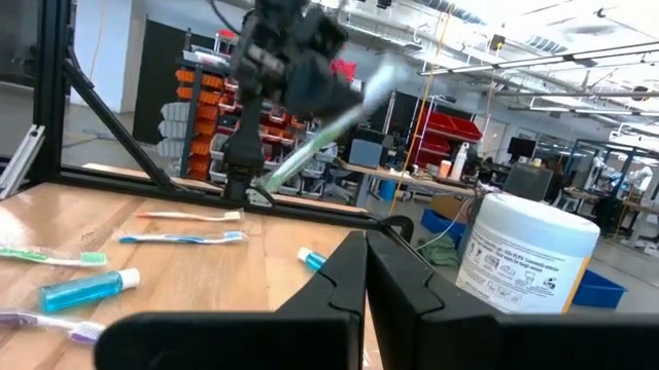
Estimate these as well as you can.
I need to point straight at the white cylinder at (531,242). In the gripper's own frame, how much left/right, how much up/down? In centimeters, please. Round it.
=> 17 cm right; 10 cm down
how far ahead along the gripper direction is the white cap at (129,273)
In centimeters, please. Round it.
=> roughly 23 cm
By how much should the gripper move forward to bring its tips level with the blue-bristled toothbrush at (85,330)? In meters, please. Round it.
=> roughly 0.15 m
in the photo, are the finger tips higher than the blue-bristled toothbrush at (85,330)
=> yes
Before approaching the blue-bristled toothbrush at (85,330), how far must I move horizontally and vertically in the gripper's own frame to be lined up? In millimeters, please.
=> 239 mm left; 178 mm down
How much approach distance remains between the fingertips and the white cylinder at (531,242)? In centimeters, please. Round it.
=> roughly 17 cm
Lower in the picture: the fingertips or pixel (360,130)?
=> the fingertips
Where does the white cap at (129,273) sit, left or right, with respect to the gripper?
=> left
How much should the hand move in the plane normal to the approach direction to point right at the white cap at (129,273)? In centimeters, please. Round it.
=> 25 cm left; 18 cm down
